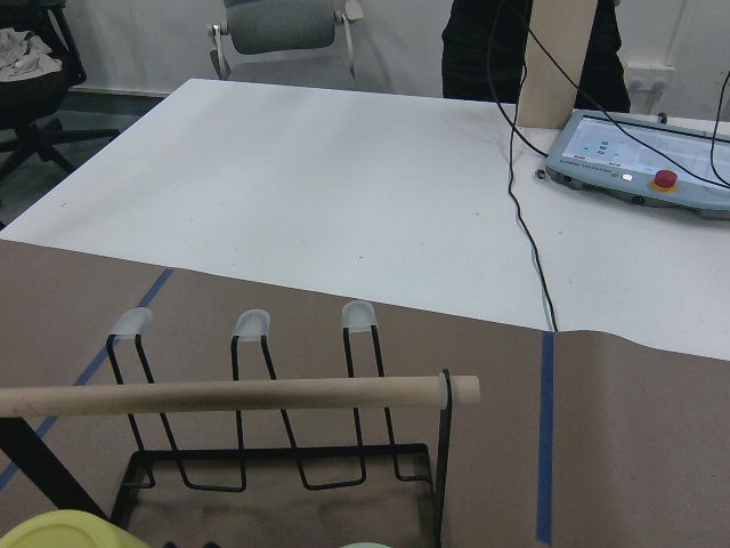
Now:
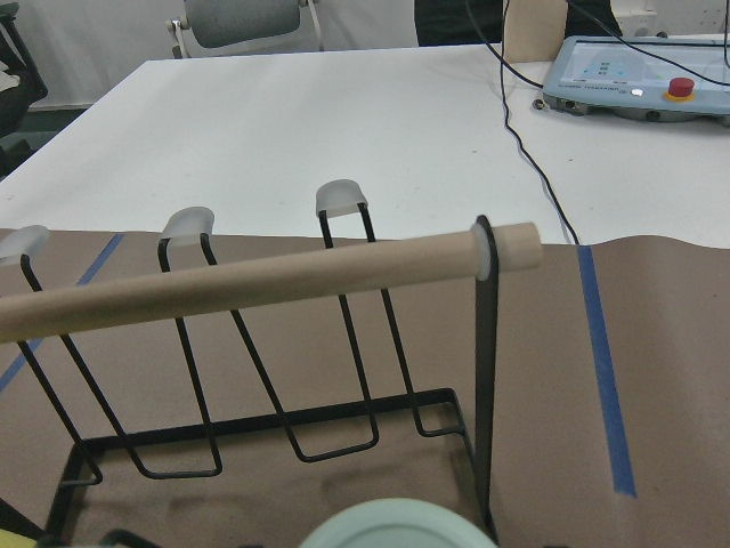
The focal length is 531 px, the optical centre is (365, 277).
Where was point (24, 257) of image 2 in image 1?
[137, 336]
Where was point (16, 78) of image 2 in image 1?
[59, 62]
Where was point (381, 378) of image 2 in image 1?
[372, 427]
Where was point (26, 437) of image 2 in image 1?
[93, 442]
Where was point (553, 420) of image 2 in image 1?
[500, 478]
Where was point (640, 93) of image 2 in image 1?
[630, 178]
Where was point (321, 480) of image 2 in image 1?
[318, 504]
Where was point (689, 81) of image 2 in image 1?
[673, 175]
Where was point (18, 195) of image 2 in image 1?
[70, 204]
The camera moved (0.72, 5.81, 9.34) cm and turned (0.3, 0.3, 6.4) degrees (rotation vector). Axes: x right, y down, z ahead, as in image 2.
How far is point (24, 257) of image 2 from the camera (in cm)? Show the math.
In image 1: (137, 336)
Lens distortion: small
With the camera's turn undone = (137, 336) rotated by (-0.3, -0.3, -6.4) degrees = (142, 364)
Shift in x = 142 - 24 = 118 px
Pixels from centre = 142 - 365 = -223 px
Depth = (focal length * move right - pixels from centre * move ahead) / shift = (531 * 0.72 - (-223) * 9.34) / 118 = (382.32 - (-2082.82)) / 118 = 2465.14 / 118 = 20.9 cm
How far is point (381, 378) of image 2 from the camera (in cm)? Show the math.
In image 1: (372, 427)
Lens distortion: small
With the camera's turn undone = (372, 427) rotated by (-0.3, -0.3, -6.4) degrees = (386, 428)
Shift in y = 428 - 378 = 50 px
Pixels from centre = 428 - 277 = 151 px
Depth = (focal length * move down - pixels from centre * move ahead) / shift = (531 * 5.81 - 151 * 9.34) / 50 = (3085.11 - 1410.34) / 50 = 1674.77 / 50 = 33.5 cm
